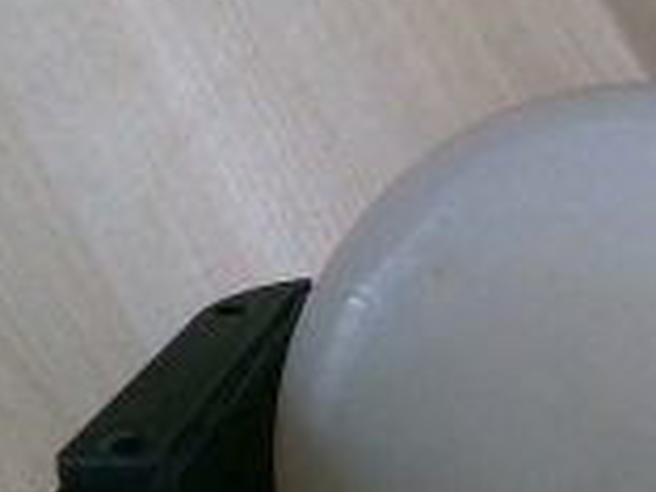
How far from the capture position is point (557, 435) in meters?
0.071

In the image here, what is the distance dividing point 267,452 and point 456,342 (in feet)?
0.076

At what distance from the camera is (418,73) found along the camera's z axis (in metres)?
0.183

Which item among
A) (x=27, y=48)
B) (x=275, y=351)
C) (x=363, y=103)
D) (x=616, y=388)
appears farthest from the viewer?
(x=27, y=48)

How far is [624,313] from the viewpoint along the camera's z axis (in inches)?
2.69

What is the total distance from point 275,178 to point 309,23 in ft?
0.105

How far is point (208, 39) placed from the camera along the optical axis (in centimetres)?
19.6

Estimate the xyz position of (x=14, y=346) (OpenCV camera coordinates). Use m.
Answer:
(-0.064, 0.022, 0.213)

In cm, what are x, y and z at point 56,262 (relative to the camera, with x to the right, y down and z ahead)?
(-5.5, 0.4, 20.9)

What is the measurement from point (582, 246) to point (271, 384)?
33 mm

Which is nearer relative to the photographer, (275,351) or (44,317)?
(275,351)

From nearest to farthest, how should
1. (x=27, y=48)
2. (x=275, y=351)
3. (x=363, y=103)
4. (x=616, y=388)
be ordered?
(x=616, y=388), (x=275, y=351), (x=363, y=103), (x=27, y=48)

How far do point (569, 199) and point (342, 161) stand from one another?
0.392ft

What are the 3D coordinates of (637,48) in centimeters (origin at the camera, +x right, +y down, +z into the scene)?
(5.9, -3.8, 16.9)

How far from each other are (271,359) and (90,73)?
5.22 inches

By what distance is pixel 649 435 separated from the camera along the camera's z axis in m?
0.068

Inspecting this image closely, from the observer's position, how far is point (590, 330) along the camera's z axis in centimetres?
6.9

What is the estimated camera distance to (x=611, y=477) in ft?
0.227

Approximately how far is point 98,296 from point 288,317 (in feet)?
0.392

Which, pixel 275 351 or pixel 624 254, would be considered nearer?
pixel 624 254

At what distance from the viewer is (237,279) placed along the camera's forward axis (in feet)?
0.646

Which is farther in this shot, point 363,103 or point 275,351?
point 363,103

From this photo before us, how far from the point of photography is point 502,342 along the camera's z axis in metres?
0.072
